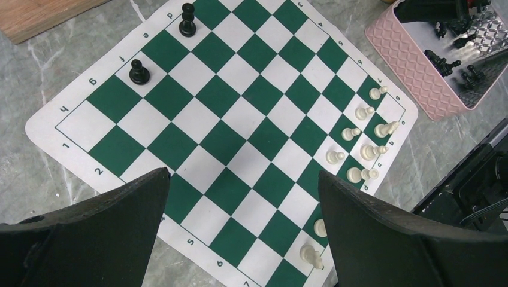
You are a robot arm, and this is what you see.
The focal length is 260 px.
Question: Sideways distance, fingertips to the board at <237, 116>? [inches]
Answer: left: 0.5 inches

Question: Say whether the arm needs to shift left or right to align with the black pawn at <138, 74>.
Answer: left

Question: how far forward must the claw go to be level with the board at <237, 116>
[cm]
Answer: 12.6 centimeters

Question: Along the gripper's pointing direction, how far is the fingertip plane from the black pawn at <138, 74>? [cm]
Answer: 13.3 centimeters

